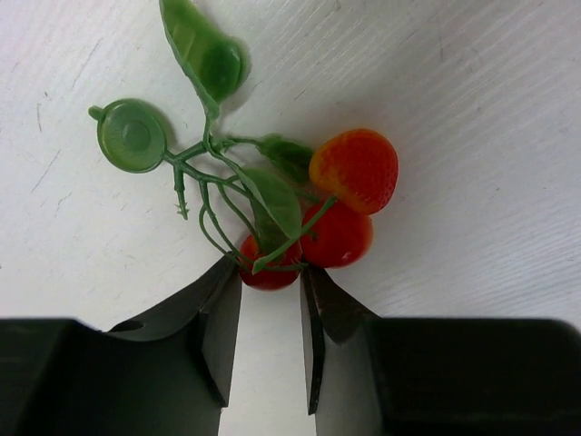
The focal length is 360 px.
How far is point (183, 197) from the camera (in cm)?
13.2
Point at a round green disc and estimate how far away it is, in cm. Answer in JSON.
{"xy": [130, 131], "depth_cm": 11.3}
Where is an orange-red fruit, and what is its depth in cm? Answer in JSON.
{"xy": [354, 167], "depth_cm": 10.4}
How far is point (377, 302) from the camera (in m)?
0.159
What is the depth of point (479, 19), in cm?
8.5
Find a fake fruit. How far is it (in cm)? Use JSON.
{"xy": [338, 241], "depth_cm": 11.8}
